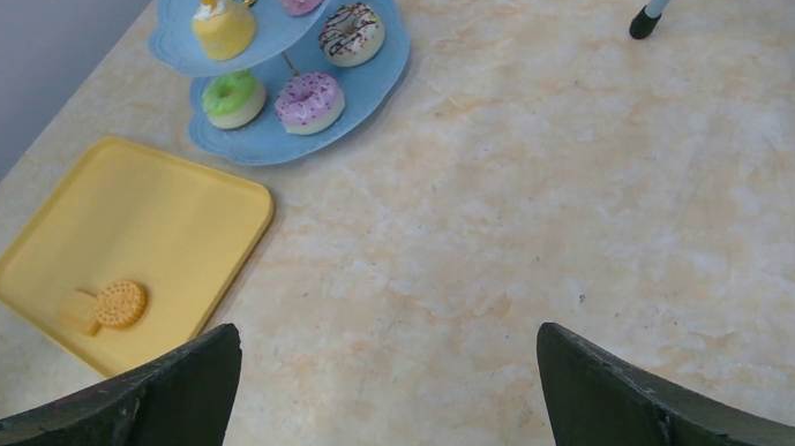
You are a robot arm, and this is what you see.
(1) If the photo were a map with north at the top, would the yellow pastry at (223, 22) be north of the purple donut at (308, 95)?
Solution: Yes.
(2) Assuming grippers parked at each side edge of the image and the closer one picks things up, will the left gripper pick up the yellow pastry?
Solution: Yes.
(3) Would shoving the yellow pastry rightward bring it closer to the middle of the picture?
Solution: Yes.
